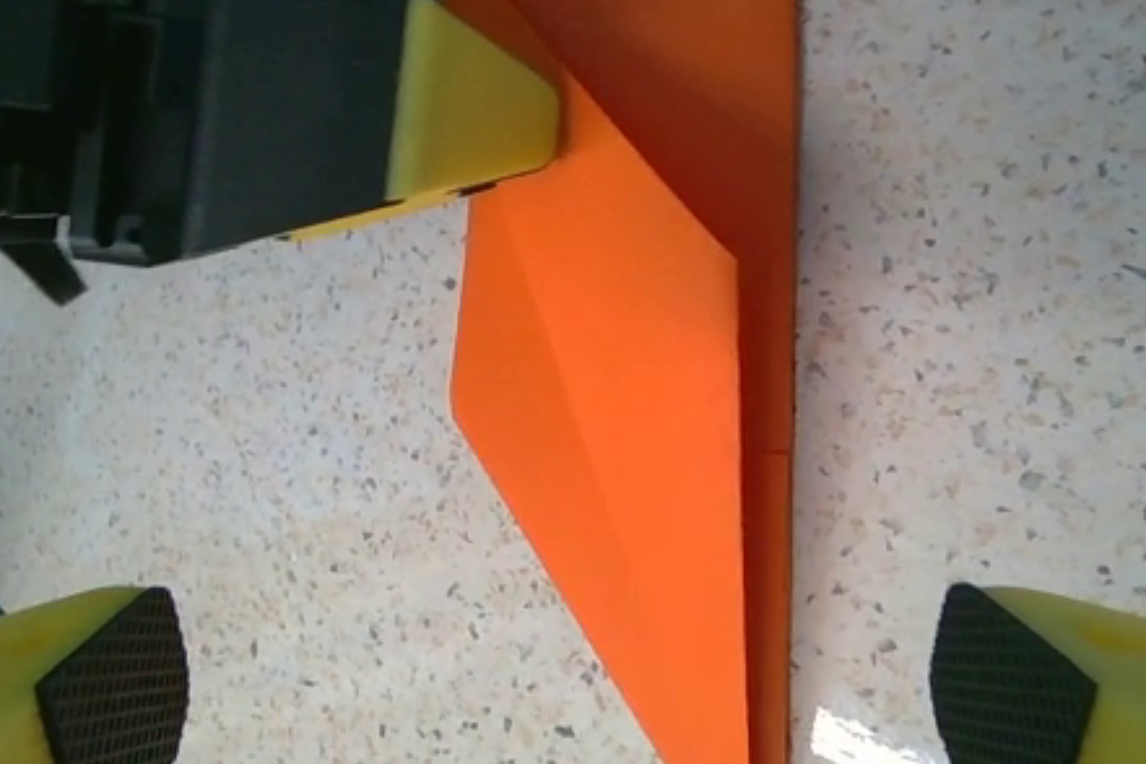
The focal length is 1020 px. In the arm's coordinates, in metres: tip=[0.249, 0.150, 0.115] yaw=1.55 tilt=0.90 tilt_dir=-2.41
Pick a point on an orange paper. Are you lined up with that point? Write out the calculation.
Orange paper: at (624, 359)
Going straight down, the gripper lands at: (973, 527)
Error right in the image ≈ -0.062 m
Error up in the image ≈ 0.031 m
Image right, in the arm's axes = (cos(yaw), sin(yaw)) = (cos(1.55), sin(1.55)) = (0.021, 1.000)
Image up, in the arm's axes = (-sin(yaw), cos(yaw)) = (-1.000, 0.021)
Move = error right × image right + error up × image up = -0.062 × (0.021, 1.000) + 0.031 × (-1.000, 0.021) = (-0.032, -0.061) m
Target = tip + move = (0.249, 0.150) + (-0.032, -0.061) = (0.217, 0.089) m
Distance to move = √((-0.032)² + (-0.061)²) = 0.069 m
Lined up (within 0.02 m)? 0.069 ≥ 0.02, so no
